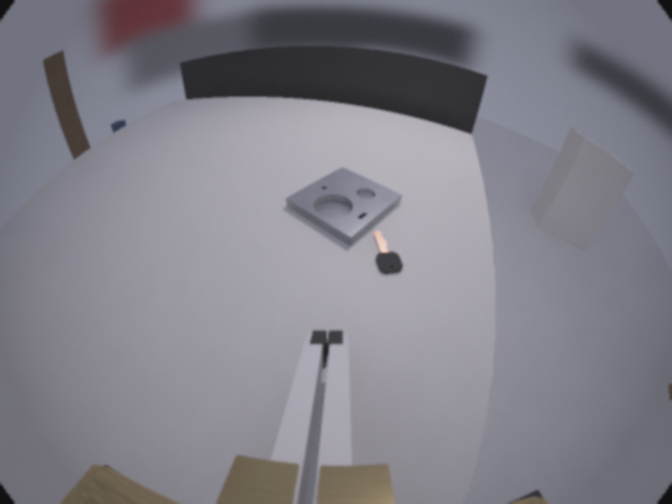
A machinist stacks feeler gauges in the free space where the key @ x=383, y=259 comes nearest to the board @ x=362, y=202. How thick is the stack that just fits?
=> Roughly 0.8 centimeters.
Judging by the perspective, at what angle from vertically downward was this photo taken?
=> Roughly 42 degrees.
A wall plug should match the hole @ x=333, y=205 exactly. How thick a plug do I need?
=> Roughly 4.3 centimeters.
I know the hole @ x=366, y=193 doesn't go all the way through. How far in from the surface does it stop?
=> Roughly 0.5 centimeters.
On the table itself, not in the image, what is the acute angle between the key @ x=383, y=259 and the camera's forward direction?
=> Roughly 12 degrees.
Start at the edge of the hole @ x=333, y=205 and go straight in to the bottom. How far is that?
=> Roughly 0.9 centimeters.
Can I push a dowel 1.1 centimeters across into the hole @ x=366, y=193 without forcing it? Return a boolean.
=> True
